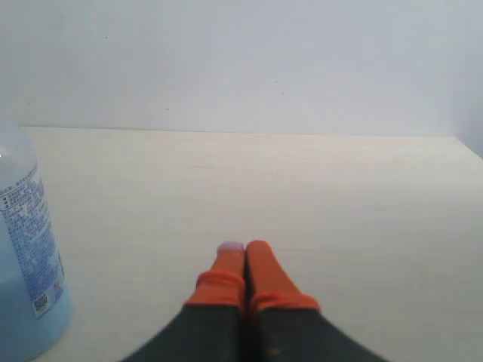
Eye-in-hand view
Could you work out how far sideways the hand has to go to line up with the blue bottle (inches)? left by 6.2 inches
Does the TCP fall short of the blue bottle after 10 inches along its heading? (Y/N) N
